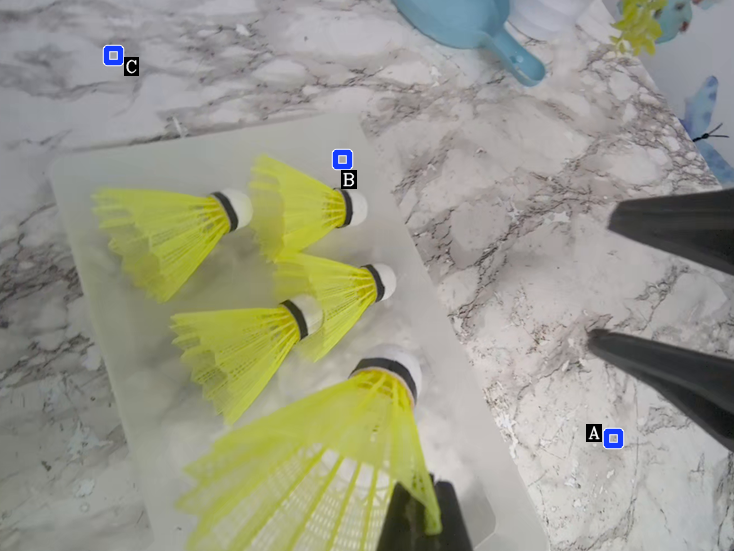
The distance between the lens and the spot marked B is 31.5 centimeters.
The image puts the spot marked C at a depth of 30.4 centimeters.
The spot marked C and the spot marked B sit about 17.5 centimeters from each other.
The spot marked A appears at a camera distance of 28.9 centimeters.
